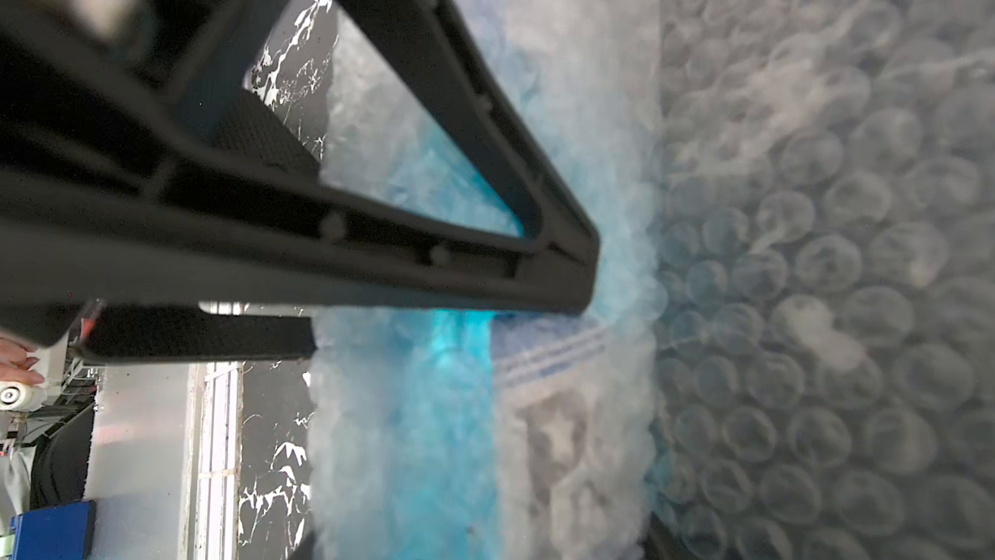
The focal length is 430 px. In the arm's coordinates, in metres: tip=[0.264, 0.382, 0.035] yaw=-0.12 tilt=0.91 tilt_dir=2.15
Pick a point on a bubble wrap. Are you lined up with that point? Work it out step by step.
Bubble wrap: pixel (886, 470)
Where the gripper would land if it went straight down: (490, 531)
Error right in the image: about 0.068 m
Error up in the image: about 0.016 m
Image right, in the arm's axes = (cos(yaw), sin(yaw)) = (cos(-0.12), sin(-0.12)) = (0.993, -0.120)
Image up, in the arm's axes = (-sin(yaw), cos(yaw)) = (0.120, 0.993)
Move = error right * image right + error up * image up = 0.068 * (0.993, -0.120) + 0.016 * (0.120, 0.993) = (0.069, 0.008) m
Goal = tip + move = (0.264, 0.382) + (0.069, 0.008) = (0.333, 0.390) m
Length of the move = sqrt(0.069^2 + 0.008^2) = 0.069 m
Lined up (within 0.02 m)? 0.069 >= 0.02, so no
